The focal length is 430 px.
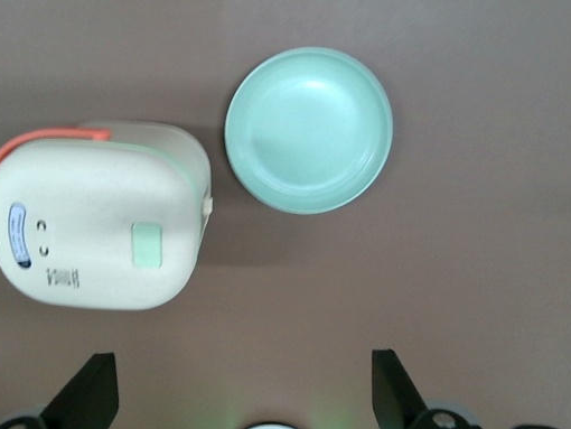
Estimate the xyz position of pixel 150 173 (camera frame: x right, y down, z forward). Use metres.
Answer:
(-0.118, -0.036, 0.372)

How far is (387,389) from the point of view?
0.385 feet

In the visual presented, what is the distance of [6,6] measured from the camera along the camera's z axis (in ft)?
1.566

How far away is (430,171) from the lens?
563 millimetres

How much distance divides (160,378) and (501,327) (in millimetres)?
524

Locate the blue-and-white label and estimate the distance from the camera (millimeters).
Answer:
(17,236), 380 millimeters

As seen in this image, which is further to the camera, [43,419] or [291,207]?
[291,207]

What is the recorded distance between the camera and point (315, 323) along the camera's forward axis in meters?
0.644

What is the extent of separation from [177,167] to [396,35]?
0.304 metres

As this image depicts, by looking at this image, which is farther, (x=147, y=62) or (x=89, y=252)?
(x=147, y=62)

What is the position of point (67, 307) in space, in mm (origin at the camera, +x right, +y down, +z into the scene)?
(-318, 136, 624)

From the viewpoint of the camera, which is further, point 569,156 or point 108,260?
point 569,156

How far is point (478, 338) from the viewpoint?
2.171ft

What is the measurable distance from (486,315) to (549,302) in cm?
9.2

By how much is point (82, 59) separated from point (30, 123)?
0.108 meters

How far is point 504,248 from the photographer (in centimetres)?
60.6

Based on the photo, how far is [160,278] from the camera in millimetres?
401

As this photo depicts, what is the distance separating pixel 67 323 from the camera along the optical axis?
0.634m
